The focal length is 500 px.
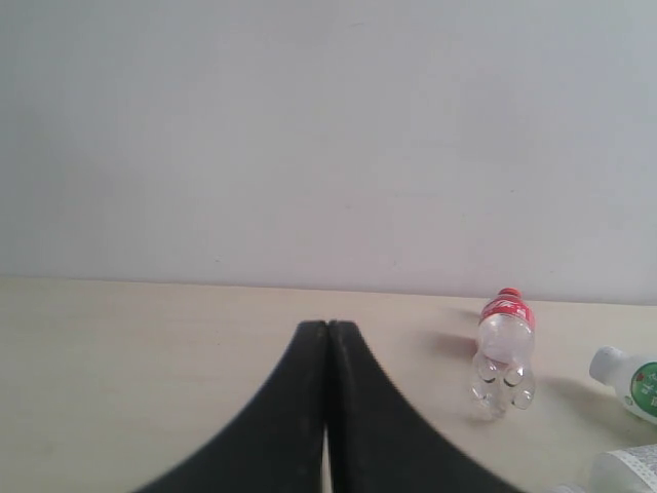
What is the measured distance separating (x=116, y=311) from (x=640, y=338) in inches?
26.76

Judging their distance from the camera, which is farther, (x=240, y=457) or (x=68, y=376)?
(x=68, y=376)

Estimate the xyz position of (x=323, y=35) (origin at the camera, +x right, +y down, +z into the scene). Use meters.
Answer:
(-0.003, -0.231, 0.623)

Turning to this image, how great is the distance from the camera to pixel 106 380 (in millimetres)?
486

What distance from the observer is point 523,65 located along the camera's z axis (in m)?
0.654

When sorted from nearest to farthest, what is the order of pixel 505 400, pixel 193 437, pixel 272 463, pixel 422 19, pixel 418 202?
pixel 272 463
pixel 193 437
pixel 505 400
pixel 422 19
pixel 418 202

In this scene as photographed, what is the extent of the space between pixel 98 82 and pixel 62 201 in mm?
167

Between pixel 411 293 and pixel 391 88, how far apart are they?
0.302 meters

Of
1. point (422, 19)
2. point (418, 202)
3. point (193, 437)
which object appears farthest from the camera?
point (418, 202)

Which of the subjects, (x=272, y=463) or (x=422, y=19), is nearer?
(x=272, y=463)

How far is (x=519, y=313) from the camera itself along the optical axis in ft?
1.797

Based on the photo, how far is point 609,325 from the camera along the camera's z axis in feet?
2.342

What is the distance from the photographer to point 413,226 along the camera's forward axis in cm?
72.3

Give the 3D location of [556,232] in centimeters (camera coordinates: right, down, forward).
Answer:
(33.6, 1.3, 74.2)

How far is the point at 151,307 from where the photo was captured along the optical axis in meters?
0.632

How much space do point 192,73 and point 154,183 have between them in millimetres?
153

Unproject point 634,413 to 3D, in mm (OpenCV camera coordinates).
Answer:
(296, 182, 489)

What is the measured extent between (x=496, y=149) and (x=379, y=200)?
172 mm

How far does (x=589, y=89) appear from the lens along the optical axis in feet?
2.200

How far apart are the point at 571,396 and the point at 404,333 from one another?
19.1 cm

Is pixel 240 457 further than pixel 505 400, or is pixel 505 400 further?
pixel 505 400

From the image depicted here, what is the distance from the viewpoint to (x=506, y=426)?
48.0 cm

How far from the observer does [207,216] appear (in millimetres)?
695
